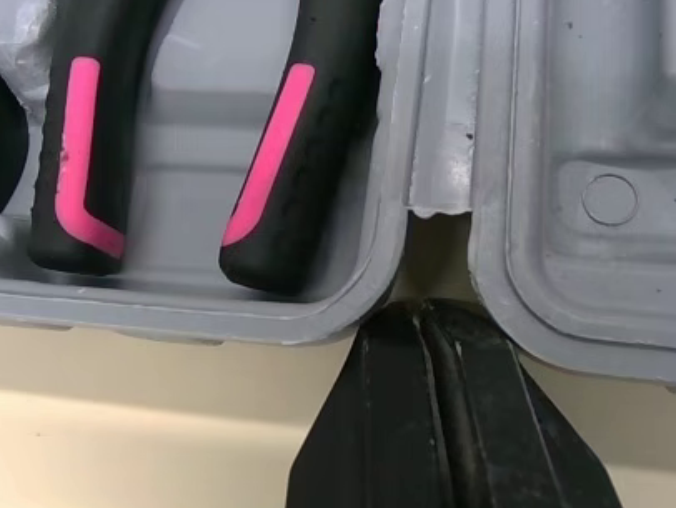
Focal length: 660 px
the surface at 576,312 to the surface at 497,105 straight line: 29 mm
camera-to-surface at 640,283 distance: 81 mm
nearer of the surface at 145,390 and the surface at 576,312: The surface at 576,312
